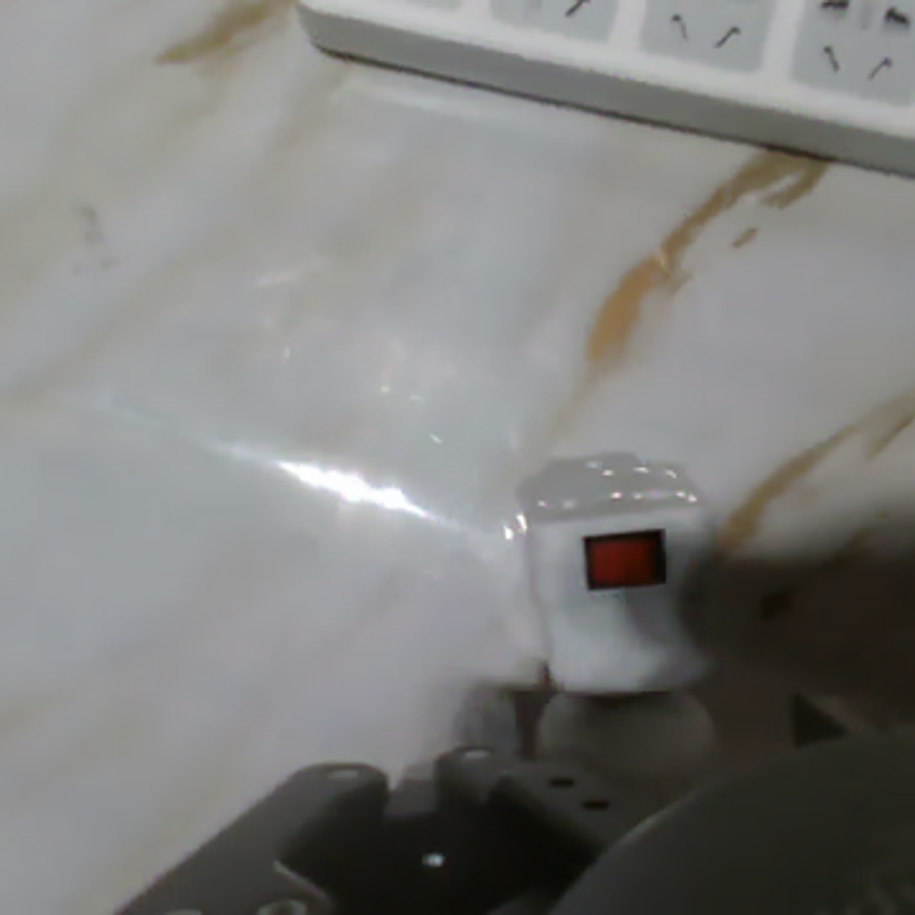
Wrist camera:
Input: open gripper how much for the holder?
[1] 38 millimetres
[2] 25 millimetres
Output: 1
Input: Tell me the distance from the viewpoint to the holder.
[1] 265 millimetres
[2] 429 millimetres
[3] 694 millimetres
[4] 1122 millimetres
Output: 1
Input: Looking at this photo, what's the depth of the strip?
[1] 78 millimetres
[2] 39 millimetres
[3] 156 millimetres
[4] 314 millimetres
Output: 4
